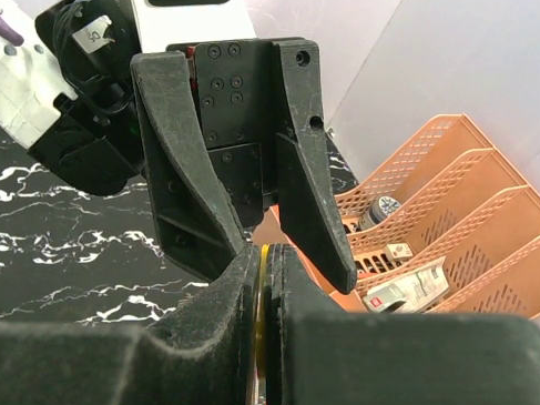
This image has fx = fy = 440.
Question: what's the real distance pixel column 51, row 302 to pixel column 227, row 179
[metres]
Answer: About 0.426 m apart.

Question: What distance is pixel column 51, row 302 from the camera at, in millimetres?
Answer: Approximately 550 mm.

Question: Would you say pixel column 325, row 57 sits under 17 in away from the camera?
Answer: Nope

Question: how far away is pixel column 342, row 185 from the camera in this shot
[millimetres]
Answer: 929 mm or so.

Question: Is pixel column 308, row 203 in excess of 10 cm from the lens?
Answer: Yep

